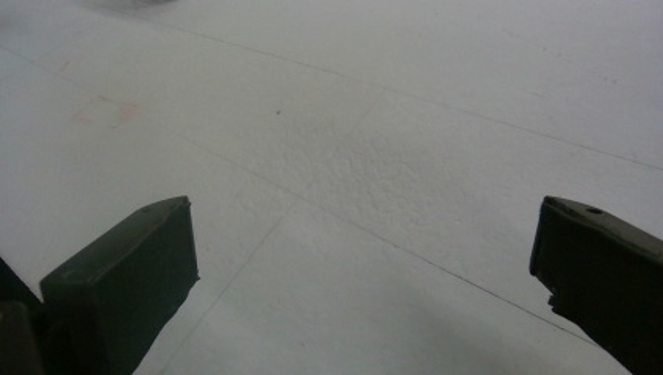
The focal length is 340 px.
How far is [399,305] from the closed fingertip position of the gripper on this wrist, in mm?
56

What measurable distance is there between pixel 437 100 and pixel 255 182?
0.389ft

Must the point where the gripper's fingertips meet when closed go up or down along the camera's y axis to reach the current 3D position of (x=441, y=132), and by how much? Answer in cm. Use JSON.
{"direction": "up", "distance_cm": 3.8}

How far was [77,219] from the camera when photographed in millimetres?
188

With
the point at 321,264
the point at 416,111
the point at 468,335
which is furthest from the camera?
the point at 416,111

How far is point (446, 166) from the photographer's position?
0.179 meters

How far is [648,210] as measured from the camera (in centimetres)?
15.3

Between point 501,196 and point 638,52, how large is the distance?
5.74 inches

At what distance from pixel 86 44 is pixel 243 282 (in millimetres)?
287

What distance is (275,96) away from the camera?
227 mm

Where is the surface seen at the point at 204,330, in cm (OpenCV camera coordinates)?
(-5.5, 6.2, 14.5)

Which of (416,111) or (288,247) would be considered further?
(416,111)

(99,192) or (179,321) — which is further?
(99,192)

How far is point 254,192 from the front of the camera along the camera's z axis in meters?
0.184

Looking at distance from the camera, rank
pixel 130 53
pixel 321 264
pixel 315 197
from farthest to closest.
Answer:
pixel 130 53, pixel 315 197, pixel 321 264

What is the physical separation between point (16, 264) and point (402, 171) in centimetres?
20.7

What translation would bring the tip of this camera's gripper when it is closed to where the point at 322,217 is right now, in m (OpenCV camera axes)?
(-0.013, 0.009, 0.058)

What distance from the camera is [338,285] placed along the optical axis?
0.150 metres

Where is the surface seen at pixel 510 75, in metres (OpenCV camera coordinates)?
(0.113, -0.070, 0.212)

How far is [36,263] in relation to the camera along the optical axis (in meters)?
0.175

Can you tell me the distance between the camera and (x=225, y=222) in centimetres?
17.6

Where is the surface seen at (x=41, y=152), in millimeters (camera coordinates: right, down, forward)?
(-192, -23, 224)

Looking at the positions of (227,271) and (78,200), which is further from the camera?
(78,200)

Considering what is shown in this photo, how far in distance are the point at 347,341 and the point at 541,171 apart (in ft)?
0.415

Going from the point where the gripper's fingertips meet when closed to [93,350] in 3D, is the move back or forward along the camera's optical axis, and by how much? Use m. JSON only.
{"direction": "back", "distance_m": 0.055}

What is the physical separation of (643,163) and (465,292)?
0.115m

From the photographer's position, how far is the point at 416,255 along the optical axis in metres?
0.154
